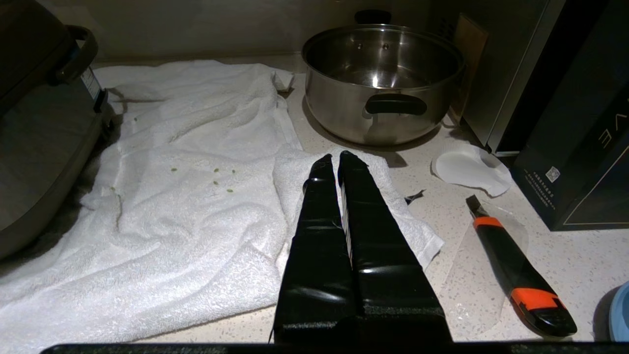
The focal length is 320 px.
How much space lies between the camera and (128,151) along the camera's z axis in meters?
0.48

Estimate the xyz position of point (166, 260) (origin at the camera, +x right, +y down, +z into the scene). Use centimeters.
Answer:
(-16.5, 8.6, 35.4)

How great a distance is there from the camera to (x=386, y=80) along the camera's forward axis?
594mm

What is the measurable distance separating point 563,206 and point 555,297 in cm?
12.6

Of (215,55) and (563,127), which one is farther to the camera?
(215,55)

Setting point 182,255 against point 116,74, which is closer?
point 182,255

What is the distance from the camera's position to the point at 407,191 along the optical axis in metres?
0.44

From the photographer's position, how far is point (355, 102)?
44.4 centimetres

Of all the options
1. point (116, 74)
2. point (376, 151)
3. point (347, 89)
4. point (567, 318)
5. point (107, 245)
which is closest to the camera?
point (567, 318)

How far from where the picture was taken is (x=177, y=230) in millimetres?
383

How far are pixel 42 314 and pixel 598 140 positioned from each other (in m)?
0.59

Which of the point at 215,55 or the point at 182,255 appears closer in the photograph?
the point at 182,255

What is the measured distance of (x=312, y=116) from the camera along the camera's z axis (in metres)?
0.58

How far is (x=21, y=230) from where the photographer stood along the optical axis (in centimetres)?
33.9

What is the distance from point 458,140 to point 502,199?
13.0cm

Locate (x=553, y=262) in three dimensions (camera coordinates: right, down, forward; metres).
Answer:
(0.277, 0.091, 0.368)

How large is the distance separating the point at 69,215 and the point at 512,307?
526 millimetres

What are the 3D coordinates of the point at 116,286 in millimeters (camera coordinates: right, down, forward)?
(-207, 108, 333)

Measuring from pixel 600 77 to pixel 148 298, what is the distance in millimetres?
518

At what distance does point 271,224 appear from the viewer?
387 millimetres

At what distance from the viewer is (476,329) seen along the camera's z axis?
0.31 metres

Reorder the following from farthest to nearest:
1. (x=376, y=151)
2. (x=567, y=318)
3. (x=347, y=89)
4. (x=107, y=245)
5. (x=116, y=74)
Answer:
1. (x=116, y=74)
2. (x=376, y=151)
3. (x=347, y=89)
4. (x=107, y=245)
5. (x=567, y=318)

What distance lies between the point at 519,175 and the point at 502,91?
120mm
